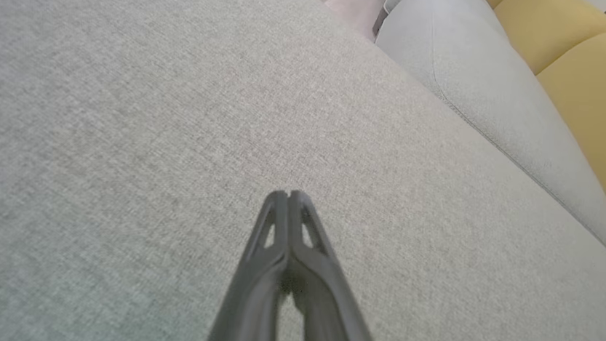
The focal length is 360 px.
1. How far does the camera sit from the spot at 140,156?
13.4 centimetres
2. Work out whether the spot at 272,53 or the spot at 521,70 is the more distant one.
The spot at 521,70
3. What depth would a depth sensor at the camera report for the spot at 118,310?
10.5 centimetres
